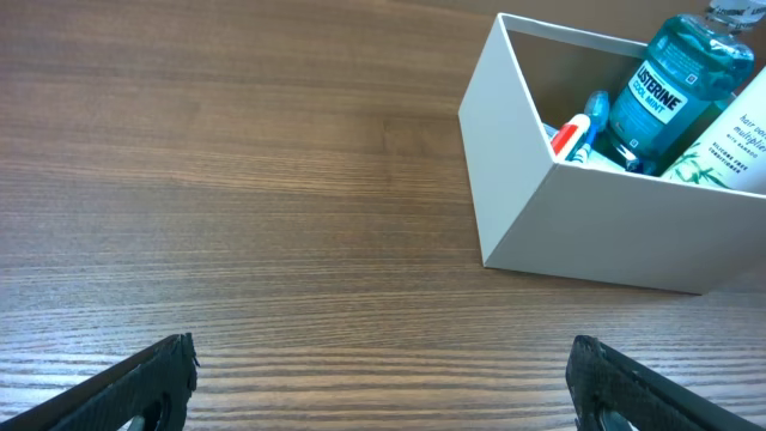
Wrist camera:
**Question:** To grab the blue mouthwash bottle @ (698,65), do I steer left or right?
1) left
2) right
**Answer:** 2)

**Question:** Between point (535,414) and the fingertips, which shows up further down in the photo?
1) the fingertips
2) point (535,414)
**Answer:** 2)

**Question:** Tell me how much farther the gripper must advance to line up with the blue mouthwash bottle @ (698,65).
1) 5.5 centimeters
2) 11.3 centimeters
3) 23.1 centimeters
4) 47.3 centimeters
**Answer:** 3)

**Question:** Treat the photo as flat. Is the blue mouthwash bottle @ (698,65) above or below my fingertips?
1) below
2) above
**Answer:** 2)

